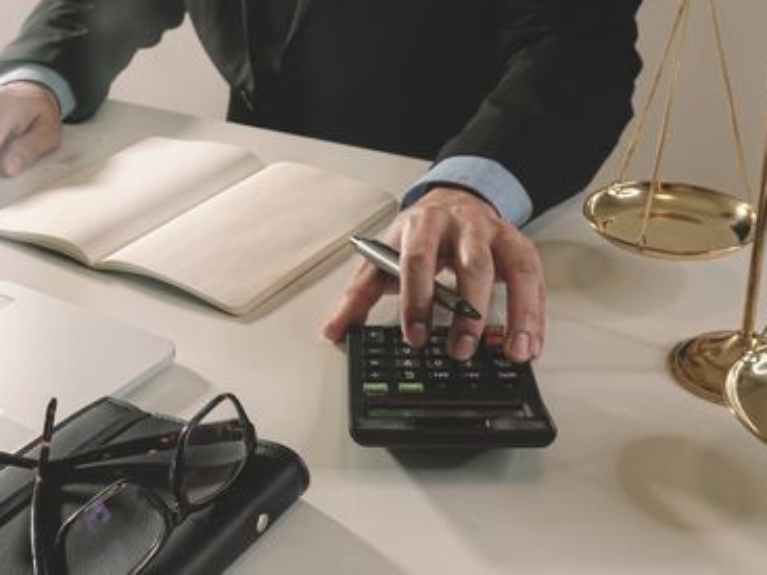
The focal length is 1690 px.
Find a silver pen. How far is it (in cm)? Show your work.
Position in the image: (393, 270)
Edge pixels: (352, 237), (479, 318)
Apparent size = sqrt((479 - 352)**2 + (318 - 237)**2) = 151 px
Real size ~ 9.4 cm
Distance = focal length * real size / apparent size = 1690 * 9.4 / 151 = 105.2 cm
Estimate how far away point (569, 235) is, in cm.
119.6
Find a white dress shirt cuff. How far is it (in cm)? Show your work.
Position in the image: (477, 185)
Edge pixels: (425, 174), (529, 197)
Apparent size = sqrt((529 - 425)**2 + (197 - 174)**2) = 107 px
Real size ~ 7.2 cm
Distance = focal length * real size / apparent size = 1690 * 7.2 / 107 = 113.7 cm
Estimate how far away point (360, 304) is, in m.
1.05
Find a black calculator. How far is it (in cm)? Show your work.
Position in the image: (442, 394)
Edge pixels: (347, 375), (552, 419)
Apparent size = sqrt((552 - 347)**2 + (419 - 375)**2) = 210 px
Real size ~ 11.9 cm
Distance = focal length * real size / apparent size = 1690 * 11.9 / 210 = 95.8 cm
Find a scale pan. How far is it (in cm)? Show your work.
Position in the image: (671, 220)
Edge pixels: (582, 210), (751, 228)
Apparent size = sqrt((751 - 582)**2 + (228 - 210)**2) = 170 px
Real size ~ 10.6 cm
Distance = focal length * real size / apparent size = 1690 * 10.6 / 170 = 105.4 cm
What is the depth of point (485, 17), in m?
1.44
